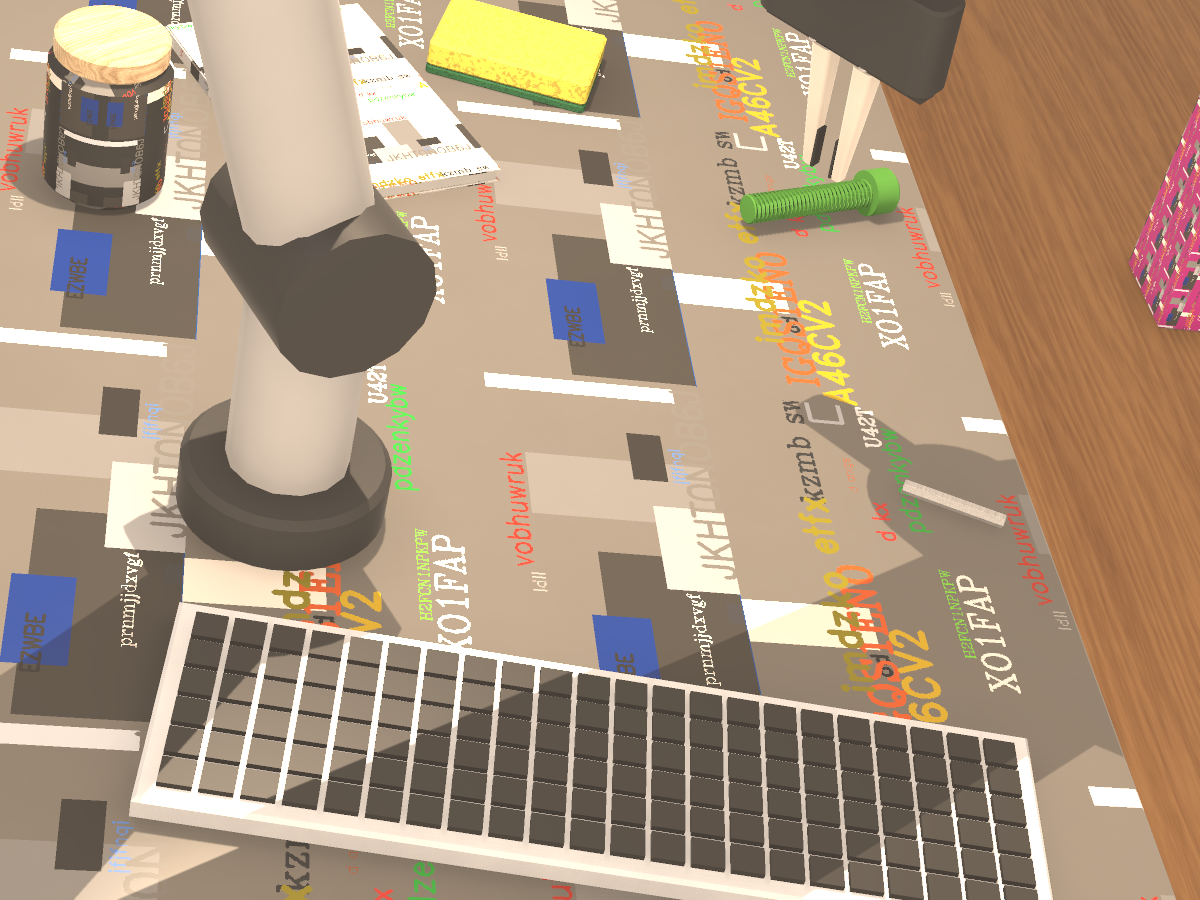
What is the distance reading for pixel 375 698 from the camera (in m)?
1.093

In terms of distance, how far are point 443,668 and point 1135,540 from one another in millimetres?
1387

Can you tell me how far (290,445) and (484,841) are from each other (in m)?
0.230

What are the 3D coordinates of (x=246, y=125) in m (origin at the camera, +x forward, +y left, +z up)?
(1.005, 0.156, 0.143)

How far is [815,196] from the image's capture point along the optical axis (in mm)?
1502

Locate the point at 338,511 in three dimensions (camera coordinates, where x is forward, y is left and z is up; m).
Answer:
(1.158, 0.133, -0.031)

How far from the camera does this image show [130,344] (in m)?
1.281

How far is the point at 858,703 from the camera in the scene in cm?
117.7

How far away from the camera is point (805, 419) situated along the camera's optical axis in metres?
1.353

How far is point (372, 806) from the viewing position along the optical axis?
1038 millimetres

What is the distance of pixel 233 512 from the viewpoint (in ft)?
3.757

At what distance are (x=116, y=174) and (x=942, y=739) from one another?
59.1cm

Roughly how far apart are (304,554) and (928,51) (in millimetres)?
405

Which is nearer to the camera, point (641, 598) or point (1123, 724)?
point (641, 598)

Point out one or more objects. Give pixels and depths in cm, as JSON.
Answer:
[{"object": "keyboard", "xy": [576, 771], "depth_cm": 107.9}, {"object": "jar", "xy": [107, 107], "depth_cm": 132.0}]

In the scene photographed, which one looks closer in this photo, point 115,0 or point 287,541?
point 287,541

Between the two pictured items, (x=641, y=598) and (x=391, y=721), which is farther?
(x=641, y=598)

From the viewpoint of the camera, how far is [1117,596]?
2.274 meters
